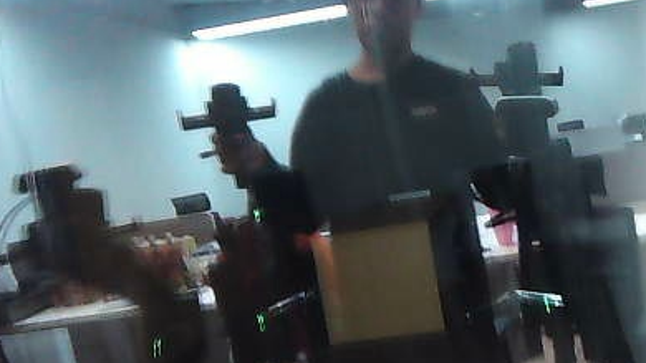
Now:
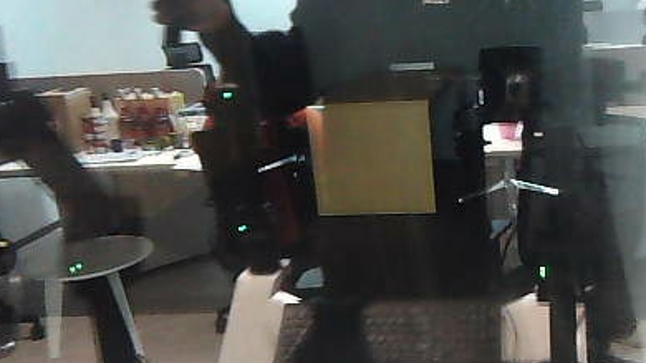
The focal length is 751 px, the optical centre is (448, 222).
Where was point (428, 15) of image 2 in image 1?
[417, 127]
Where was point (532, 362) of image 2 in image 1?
out of view
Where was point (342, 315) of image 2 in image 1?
out of view
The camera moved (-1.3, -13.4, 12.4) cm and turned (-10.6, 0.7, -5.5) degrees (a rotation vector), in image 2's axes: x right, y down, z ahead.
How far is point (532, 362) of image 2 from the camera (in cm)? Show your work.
Same point in image 1: out of view, so can't triangulate
Depth ≈ 141.5 cm
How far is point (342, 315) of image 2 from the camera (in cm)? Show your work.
Same point in image 1: out of view, so can't triangulate
Depth ≈ 151.5 cm
